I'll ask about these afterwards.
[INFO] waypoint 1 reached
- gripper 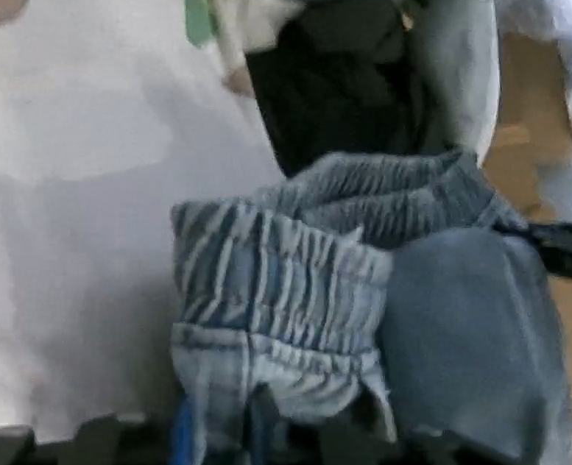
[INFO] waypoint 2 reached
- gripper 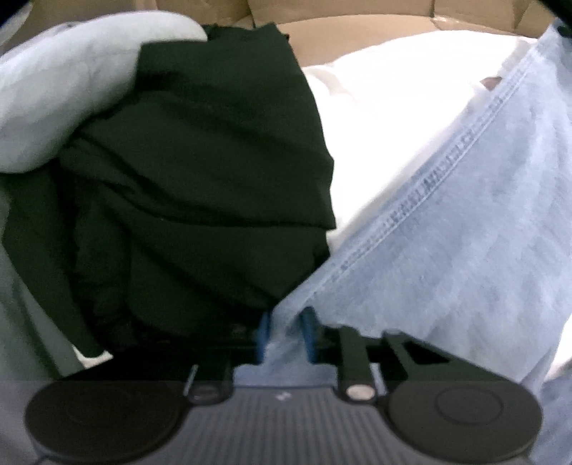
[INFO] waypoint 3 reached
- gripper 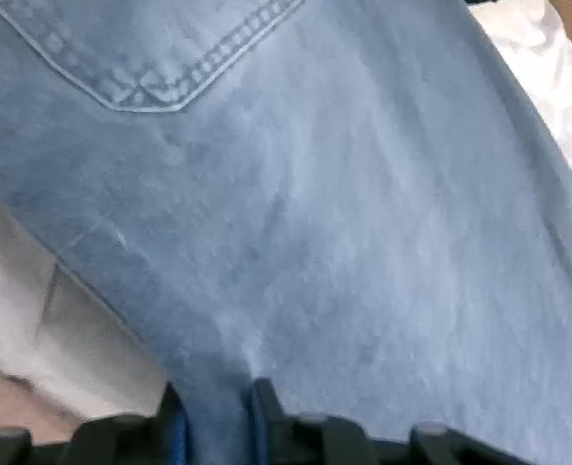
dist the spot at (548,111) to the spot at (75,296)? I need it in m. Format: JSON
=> {"result_m": 0.392}
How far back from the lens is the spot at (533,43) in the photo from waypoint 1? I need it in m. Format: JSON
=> {"result_m": 0.664}
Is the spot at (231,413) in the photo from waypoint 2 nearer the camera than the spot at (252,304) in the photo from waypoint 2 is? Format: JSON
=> {"result": true}
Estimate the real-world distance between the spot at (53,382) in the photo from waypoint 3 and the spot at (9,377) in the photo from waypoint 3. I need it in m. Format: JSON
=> {"result_m": 0.018}
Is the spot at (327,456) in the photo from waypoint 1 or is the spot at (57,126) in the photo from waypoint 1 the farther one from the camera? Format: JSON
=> {"result": "spot at (57,126) in the photo from waypoint 1"}
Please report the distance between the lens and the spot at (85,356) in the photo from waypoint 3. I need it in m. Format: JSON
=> {"result_m": 0.200}
